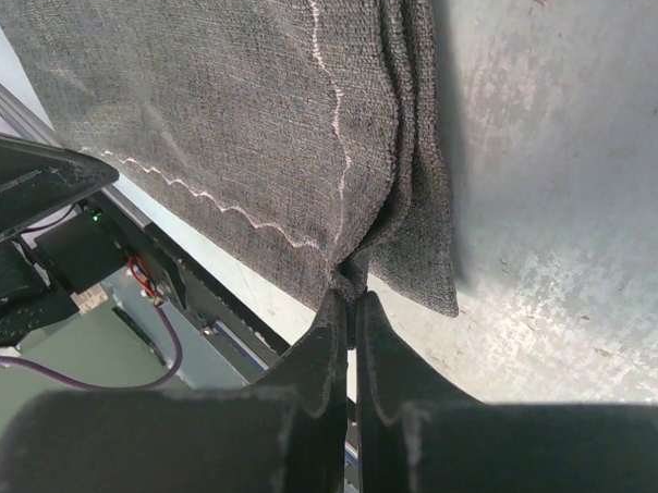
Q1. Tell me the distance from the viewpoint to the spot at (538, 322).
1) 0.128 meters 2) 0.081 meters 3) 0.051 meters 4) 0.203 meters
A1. 1

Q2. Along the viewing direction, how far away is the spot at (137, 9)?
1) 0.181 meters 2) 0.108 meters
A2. 1

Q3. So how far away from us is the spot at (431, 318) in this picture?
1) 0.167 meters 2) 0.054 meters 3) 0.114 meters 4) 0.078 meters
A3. 1

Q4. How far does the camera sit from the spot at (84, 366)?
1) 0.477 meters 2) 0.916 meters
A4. 2

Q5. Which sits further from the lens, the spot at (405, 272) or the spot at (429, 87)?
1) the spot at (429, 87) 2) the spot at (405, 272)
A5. 2

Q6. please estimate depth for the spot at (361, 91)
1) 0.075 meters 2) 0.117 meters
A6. 2

